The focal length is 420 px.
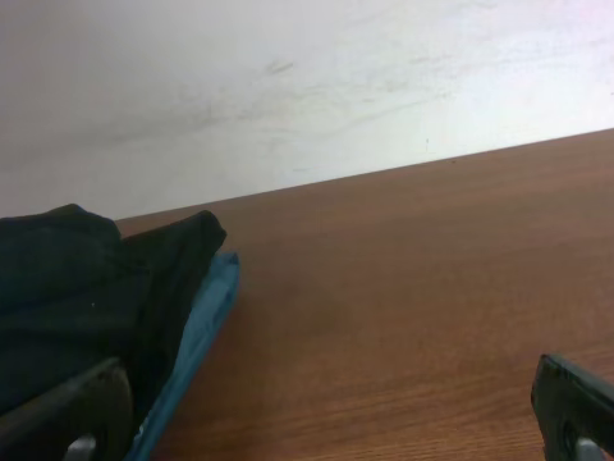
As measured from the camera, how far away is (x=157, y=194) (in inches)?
25.85

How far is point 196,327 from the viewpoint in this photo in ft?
1.144

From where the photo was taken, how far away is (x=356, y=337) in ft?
1.116

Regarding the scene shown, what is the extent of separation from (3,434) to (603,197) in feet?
1.728

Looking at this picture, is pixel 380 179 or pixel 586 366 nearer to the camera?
pixel 586 366

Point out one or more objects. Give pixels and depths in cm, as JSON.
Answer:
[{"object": "pale wall", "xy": [310, 77], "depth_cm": 56.4}]

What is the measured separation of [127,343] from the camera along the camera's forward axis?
0.232m

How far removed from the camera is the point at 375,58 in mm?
547

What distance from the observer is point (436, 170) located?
1.898ft

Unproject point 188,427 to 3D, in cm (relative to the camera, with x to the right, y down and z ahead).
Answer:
(-8.4, 14.1, 30.2)

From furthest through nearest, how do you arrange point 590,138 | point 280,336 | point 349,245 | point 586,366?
point 590,138
point 349,245
point 280,336
point 586,366

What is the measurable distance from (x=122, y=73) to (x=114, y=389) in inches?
22.63

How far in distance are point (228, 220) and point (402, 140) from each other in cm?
27.6

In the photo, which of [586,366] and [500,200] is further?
[500,200]

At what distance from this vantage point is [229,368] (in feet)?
1.125

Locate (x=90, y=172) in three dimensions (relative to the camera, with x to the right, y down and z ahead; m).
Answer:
(-0.323, -0.087, 0.642)

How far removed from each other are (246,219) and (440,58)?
340 mm

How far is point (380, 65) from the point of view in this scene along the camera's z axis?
0.552m
